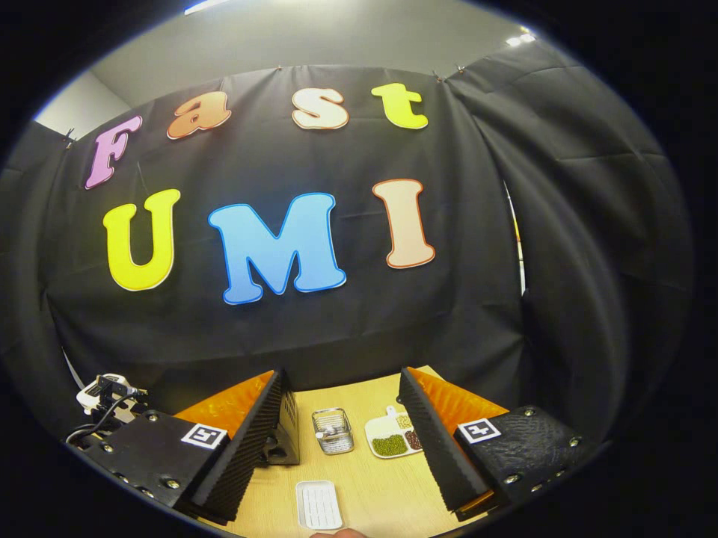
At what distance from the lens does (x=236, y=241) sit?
1.799 feet

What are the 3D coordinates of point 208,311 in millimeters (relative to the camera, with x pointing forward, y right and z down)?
(529, -394, 128)

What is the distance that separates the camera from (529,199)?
55.6cm

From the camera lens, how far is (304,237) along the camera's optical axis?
0.599m

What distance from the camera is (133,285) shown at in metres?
0.446

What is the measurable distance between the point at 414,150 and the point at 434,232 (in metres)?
0.313

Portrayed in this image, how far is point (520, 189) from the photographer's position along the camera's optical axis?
0.582 metres

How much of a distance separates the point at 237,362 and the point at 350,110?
3.104 feet

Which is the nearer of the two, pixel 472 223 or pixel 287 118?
pixel 287 118

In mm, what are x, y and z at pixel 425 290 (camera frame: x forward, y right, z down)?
(694, 202, 71)

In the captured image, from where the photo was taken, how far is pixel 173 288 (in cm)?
49.6

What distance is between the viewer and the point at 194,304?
516mm

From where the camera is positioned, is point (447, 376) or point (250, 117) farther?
point (447, 376)

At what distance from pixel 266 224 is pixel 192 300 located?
308mm

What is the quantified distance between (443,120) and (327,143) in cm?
47.6

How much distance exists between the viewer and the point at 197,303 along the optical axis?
51.9 cm

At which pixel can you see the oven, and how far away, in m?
[284,441], 0.301 m

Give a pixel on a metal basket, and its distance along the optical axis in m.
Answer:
[333,431], 0.401 m

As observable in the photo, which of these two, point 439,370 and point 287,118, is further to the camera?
point 439,370
